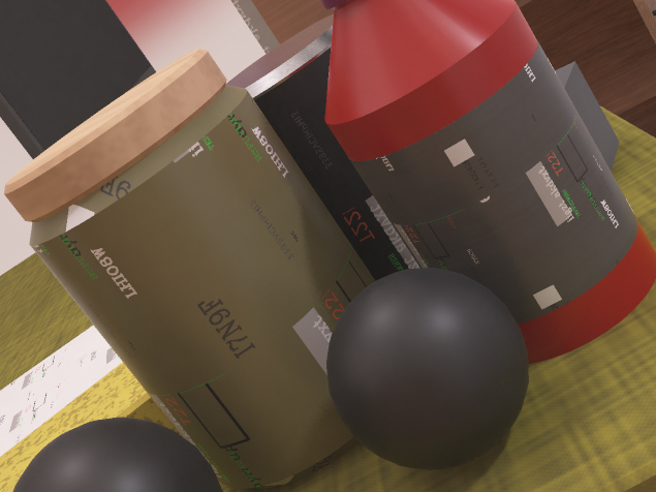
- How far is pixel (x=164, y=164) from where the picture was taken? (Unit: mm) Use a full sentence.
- The estimated depth of pixel (x=164, y=164) from the camera is 275 mm.
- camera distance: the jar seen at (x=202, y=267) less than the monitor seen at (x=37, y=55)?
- Yes.
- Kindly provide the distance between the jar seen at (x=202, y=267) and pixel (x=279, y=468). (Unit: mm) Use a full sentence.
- The 3D distance between the jar seen at (x=202, y=267) and pixel (x=279, y=468) comes to 74 mm.
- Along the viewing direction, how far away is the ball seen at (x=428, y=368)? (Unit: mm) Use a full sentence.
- From the viewpoint of this photo, the ball seen at (x=428, y=368) is 240 mm away.
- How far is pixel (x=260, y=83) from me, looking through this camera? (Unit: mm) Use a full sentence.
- The distance between the lens and pixel (x=260, y=83) is 344 mm.
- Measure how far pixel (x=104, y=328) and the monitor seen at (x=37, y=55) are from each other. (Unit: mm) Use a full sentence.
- The distance separating pixel (x=104, y=328) and the monitor seen at (x=37, y=55) is roughly 530 mm.
